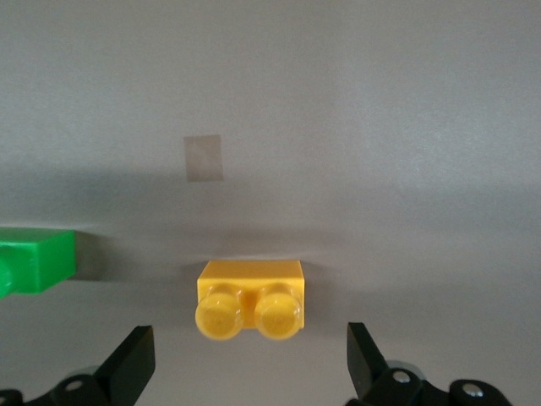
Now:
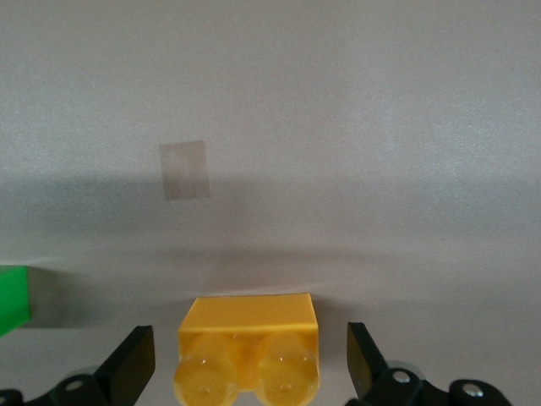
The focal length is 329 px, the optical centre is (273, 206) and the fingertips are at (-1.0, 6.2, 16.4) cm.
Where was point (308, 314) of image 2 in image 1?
[298, 273]
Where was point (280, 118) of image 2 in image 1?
[281, 119]
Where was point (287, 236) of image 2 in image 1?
[283, 214]
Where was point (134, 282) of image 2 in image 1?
[160, 246]
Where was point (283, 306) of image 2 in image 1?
[278, 268]
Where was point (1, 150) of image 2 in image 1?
[57, 137]
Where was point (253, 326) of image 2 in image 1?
[255, 280]
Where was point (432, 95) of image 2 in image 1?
[402, 105]
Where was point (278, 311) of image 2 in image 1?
[274, 271]
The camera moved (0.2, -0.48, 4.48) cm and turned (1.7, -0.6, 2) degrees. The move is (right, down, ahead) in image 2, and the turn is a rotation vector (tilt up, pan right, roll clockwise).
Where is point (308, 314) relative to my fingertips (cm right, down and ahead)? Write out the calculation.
In image 1: (298, 273)
Lens distortion: small
With the camera's turn undone = (298, 273) rotated by (-1.7, 0.6, -2) degrees = (304, 282)
Parallax in y = 282 - 314 = -32 px
Pixels from centre = 282 - 206 = 76 px
Depth = (focal length * move down - pixels from centre * move ahead) / parallax = (329 * (-0.48) - 76 * 4.48) / (-32) = (-157.92 - 340.48) / (-32) = -498.4 / (-32) = 15.6 cm
Right of the camera = (x - centre x) * depth / focal length = (308 - 273) * 15.6 / 329 = 1.7 cm
Down from the camera = (y - centre y) * depth / focal length = (314 - 206) * 15.6 / 329 = 5.1 cm
Offset = (right, down, depth) - fingertips = (1.7, 5.1, 15.6) - (-1.0, 6.2, 16.4) = (2.7, -1.1, -0.8) cm
Between the fingers? maybe
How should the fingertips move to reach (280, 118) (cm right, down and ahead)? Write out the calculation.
In image 1: (281, 119)
Lens distortion: small, but the shift is too small to rely on once the turn is undone
Depth ≈ 16.7 cm
Right of the camera = (x - centre x) * depth / focal length = (280 - 273) * 16.7 / 329 = 0.4 cm
Down from the camera = (y - centre y) * depth / focal length = (118 - 206) * 16.7 / 329 = -4.5 cm
Offset = (right, down, depth) - fingertips = (0.4, -4.5, 16.7) - (-1.0, 6.2, 16.4) = (1.4, -10.7, 0.3) cm
Between the fingers? no
